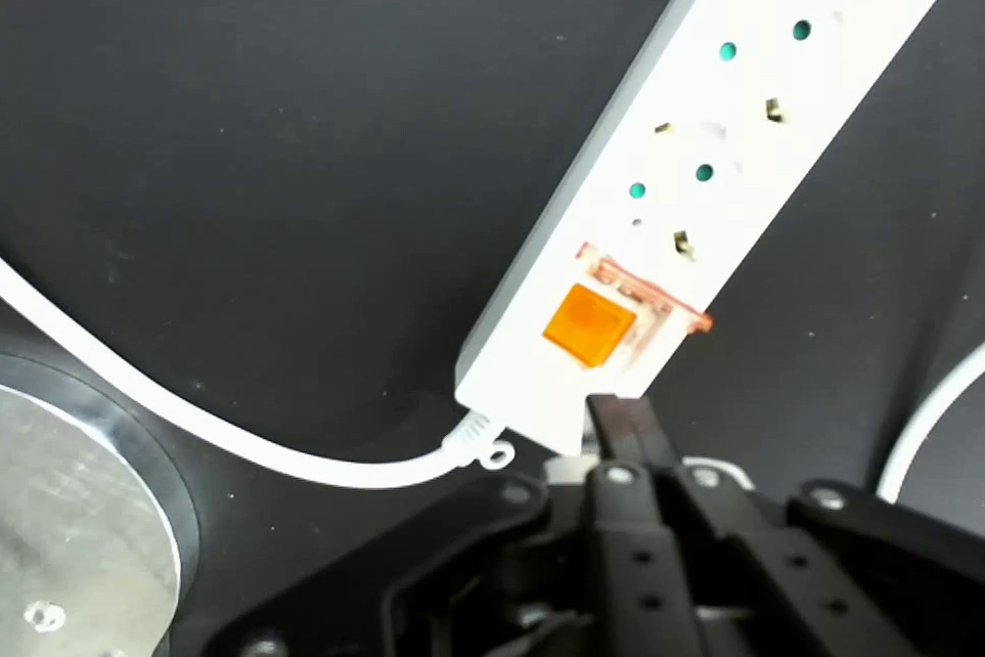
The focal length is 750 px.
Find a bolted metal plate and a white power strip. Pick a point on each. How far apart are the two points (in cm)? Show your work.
Bolted metal plate: at (6, 560), depth ≈ 28.4 cm
White power strip: at (761, 60), depth ≈ 19.6 cm
Offset in the image plane ≈ 29.6 cm
Depth offset = 28.4 − 19.6 = 8.8 cm
Straight-line distance = √(offset in the image plane² + depth offset²) = √(29.6² + 8.8²) = 30.9 cm
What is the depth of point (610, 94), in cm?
22.4
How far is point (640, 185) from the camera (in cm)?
21.1
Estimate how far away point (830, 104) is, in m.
0.195
